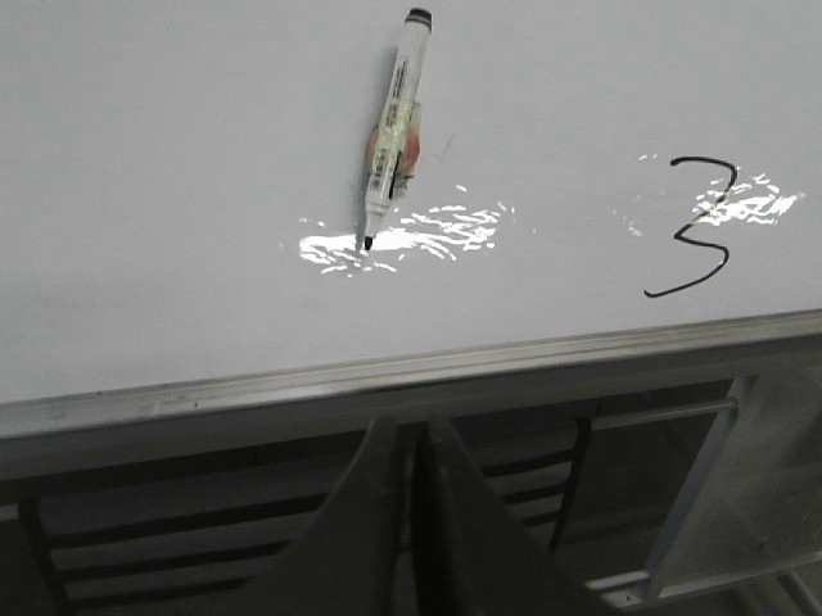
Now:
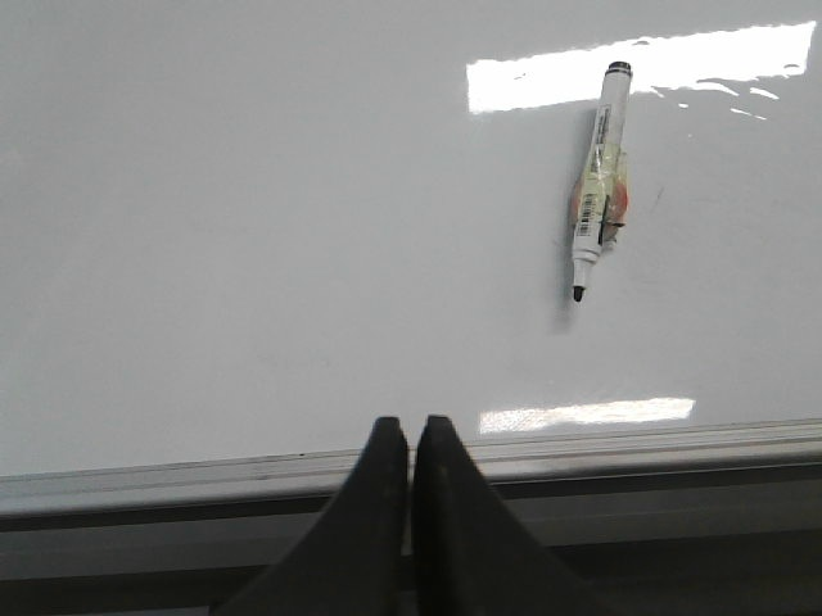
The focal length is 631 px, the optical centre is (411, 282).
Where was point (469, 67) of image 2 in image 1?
out of view
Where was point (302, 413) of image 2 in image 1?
[98, 353]
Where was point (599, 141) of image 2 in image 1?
[395, 95]
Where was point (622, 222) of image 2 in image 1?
[412, 174]
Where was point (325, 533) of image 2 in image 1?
on the gripper
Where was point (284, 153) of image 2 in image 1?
[54, 66]
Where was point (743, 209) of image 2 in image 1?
[516, 160]
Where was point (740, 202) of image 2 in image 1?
[515, 153]
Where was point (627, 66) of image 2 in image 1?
[427, 15]
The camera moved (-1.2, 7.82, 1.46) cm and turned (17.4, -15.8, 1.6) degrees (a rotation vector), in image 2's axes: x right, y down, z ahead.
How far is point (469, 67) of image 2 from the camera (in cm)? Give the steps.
Match in image 1: out of view, so can't triangulate
Depth by eye ≈ 38.3 cm
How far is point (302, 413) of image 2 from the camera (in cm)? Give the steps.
Match in image 1: (98, 353)
Lens distortion: small
With the camera's turn undone = (98, 353) rotated by (-17.4, 15.8, -1.6) degrees = (282, 551)
Parallax in y = 551 - 413 = 138 px
Pixels from centre = 551 - 282 = 269 px
Depth = (focal length · move down - pixels from centre · move ahead) / parallax = (631 · 7.82 - 269 · 1.46) / 138 = (4934.42 - 392.74) / 138 = 4541.68 / 138 = 32.9 cm
